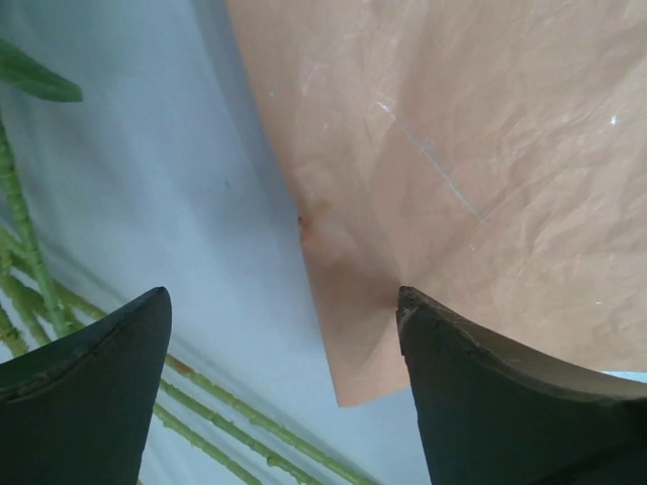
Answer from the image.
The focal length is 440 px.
How much further from the camera does the surface at (x=48, y=150) appear to be than the surface at (x=273, y=66)?
roughly 2.5 cm
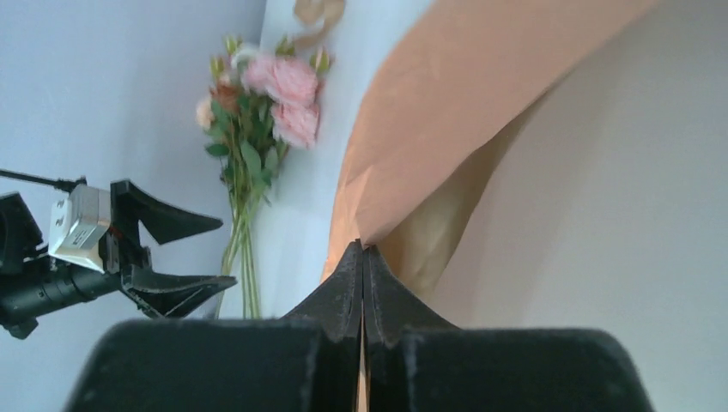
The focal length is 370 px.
How much further from the camera does the surface at (x=124, y=199) appear to be than the surface at (x=591, y=53)?
roughly 10.6 cm
